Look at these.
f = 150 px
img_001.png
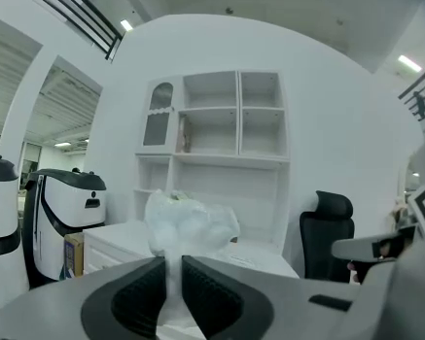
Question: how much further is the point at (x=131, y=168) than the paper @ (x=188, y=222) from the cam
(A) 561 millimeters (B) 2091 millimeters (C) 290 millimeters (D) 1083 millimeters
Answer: D

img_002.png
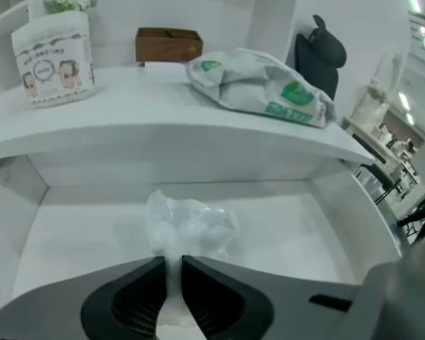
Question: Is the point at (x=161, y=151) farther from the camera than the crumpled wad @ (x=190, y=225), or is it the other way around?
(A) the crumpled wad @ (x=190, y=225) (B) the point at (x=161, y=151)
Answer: B

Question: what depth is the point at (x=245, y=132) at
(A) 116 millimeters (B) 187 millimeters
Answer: A

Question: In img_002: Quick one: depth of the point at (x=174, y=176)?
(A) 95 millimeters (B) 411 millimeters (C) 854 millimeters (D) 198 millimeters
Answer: D

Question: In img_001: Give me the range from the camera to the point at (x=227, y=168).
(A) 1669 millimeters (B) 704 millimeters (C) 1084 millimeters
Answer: C

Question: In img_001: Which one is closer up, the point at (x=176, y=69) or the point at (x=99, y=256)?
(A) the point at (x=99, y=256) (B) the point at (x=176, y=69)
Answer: A

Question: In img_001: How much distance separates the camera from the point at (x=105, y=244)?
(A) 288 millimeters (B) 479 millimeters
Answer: B

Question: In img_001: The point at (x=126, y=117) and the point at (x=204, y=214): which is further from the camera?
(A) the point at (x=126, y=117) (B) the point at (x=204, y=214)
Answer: A

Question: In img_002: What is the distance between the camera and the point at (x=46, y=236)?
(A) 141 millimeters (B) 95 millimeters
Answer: B

